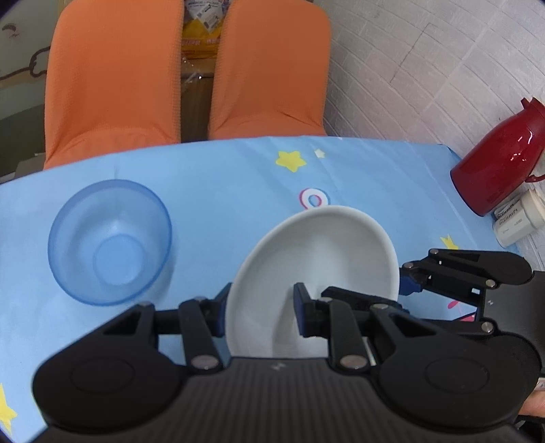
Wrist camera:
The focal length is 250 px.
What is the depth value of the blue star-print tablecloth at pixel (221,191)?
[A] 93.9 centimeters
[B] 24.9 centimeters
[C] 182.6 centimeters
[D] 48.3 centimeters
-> B
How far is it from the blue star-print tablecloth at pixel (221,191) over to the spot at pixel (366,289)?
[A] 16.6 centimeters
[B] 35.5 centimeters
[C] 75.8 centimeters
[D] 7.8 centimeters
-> A
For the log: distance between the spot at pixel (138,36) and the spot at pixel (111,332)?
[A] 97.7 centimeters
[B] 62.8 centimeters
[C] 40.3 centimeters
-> B
